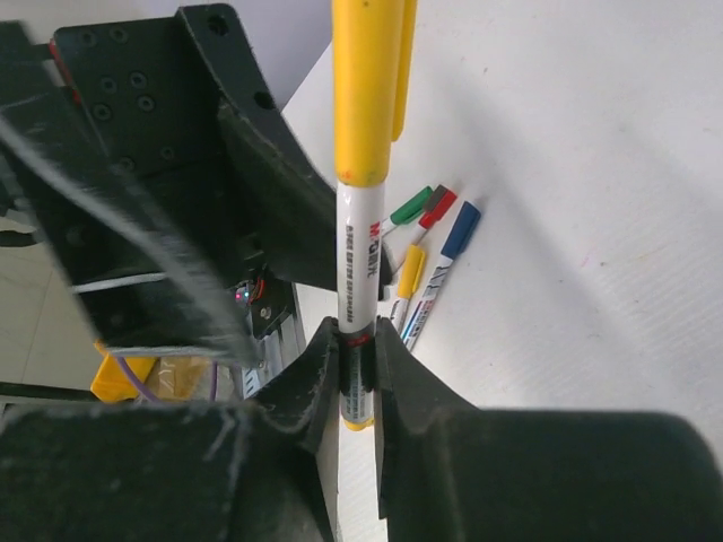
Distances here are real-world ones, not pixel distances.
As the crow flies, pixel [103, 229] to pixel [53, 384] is 2.836 metres.
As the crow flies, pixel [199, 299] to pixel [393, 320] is 0.231 metres.
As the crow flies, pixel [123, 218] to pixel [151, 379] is 0.743 metres.
